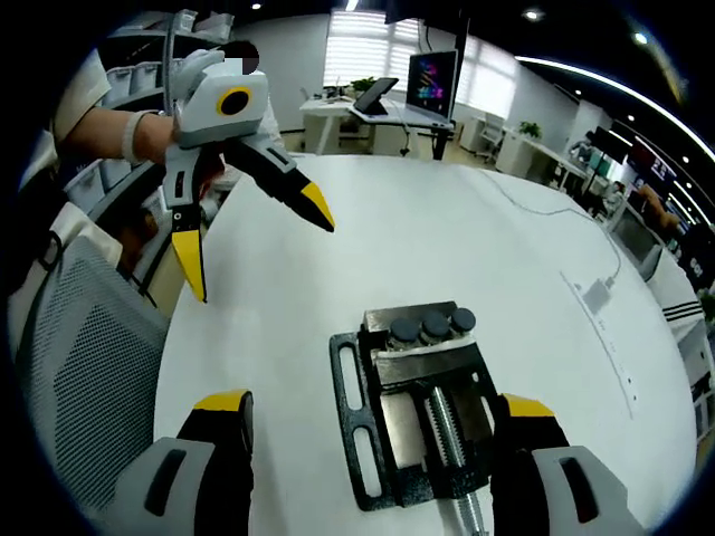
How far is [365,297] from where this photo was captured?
242 mm

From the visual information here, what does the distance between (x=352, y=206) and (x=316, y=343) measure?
9.38 inches

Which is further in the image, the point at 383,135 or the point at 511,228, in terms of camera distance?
the point at 383,135

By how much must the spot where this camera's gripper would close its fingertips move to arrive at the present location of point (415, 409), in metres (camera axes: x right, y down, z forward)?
(0.029, 0.026, 0.022)

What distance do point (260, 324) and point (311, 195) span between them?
0.127m

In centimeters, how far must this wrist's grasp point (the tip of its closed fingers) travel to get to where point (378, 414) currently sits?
4.0

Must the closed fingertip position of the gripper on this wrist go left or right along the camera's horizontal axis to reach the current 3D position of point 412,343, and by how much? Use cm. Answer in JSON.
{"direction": "right", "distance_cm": 2.5}

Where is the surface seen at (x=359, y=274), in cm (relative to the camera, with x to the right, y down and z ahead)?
(-1.0, -1.1, 26.3)

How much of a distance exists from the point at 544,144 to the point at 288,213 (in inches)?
222.34

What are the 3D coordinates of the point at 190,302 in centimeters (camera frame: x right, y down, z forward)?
(-20.0, 2.0, 21.2)

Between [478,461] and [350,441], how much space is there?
0.091 m

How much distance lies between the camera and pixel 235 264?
0.256m

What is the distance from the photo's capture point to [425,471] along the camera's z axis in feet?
0.383

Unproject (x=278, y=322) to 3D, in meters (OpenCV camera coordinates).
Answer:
(-0.085, 0.036, 0.211)

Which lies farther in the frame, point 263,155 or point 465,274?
point 465,274

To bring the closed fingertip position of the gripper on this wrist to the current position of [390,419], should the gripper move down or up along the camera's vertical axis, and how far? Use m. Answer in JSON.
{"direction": "down", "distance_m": 0.029}

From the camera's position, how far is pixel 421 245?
310mm

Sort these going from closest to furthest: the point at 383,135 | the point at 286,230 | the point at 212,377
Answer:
the point at 212,377
the point at 286,230
the point at 383,135

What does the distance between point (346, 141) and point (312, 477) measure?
377.7cm

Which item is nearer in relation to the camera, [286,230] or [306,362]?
[306,362]

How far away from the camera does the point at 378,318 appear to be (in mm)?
175

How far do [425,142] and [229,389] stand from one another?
3922 millimetres

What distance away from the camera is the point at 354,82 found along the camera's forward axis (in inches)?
83.97

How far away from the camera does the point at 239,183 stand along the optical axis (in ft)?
1.327

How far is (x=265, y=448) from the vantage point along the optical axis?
135 mm

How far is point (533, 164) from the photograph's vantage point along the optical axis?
103.13 inches

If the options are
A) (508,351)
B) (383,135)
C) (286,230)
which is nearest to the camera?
(508,351)
